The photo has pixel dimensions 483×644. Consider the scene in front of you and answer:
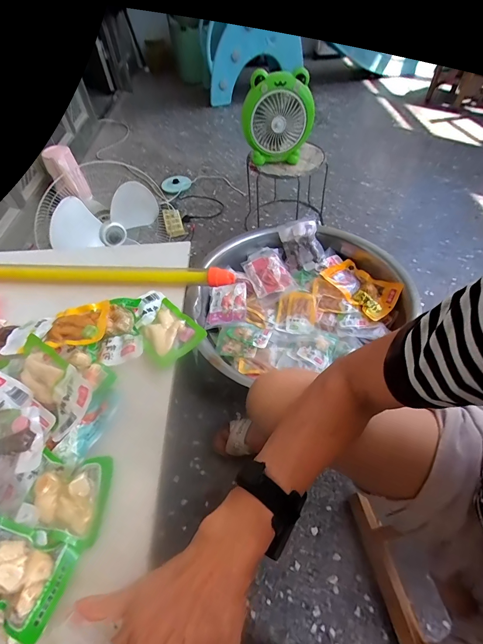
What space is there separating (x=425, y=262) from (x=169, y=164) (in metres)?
1.50

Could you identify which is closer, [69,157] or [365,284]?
[365,284]

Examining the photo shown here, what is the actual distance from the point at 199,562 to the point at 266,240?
3.252 feet

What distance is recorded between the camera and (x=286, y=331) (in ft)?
3.02

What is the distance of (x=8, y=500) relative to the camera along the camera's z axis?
318mm

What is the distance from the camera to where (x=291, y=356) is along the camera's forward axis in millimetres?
862

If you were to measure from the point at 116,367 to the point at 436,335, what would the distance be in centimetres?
36.2

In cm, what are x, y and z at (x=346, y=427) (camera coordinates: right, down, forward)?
(10.5, 10.7, 31.5)

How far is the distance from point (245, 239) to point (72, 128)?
1.52 metres

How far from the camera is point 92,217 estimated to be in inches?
37.63

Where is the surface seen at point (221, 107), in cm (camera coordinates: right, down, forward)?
(-15.4, -166.4, 242.9)

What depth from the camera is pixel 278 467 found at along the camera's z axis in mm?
295

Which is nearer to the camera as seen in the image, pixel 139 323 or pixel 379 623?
pixel 139 323

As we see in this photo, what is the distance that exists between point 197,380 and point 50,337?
52.8cm

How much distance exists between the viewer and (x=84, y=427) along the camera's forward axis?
359mm

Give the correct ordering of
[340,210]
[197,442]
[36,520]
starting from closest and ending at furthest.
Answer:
[36,520]
[197,442]
[340,210]

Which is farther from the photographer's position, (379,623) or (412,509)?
(379,623)

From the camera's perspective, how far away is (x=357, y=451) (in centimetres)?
39.1

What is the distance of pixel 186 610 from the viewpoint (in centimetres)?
23.9

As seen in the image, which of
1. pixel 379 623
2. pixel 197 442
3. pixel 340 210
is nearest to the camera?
pixel 379 623

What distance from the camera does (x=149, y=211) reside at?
3.398 feet

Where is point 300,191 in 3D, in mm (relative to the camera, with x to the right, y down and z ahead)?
(271, -597, 1435)

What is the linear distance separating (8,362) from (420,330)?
51.0cm
